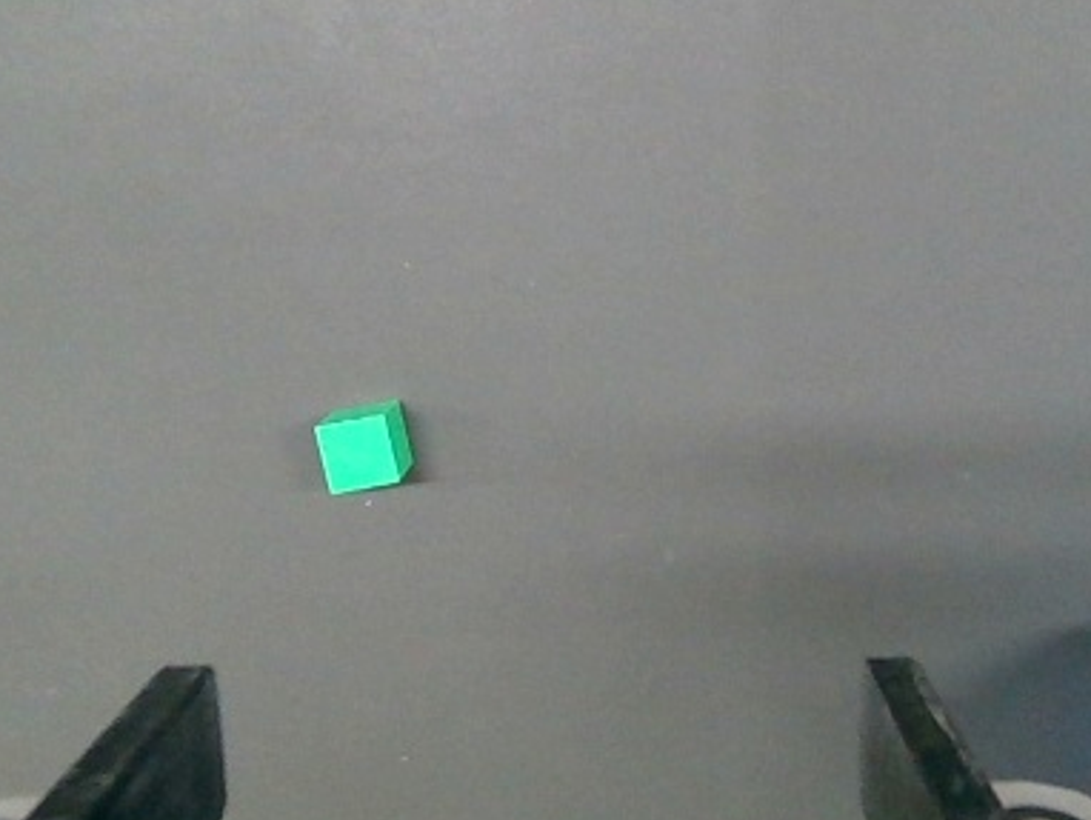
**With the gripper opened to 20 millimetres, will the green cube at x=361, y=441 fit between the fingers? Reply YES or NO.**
NO.

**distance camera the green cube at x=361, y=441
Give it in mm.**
Roughly 536 millimetres.

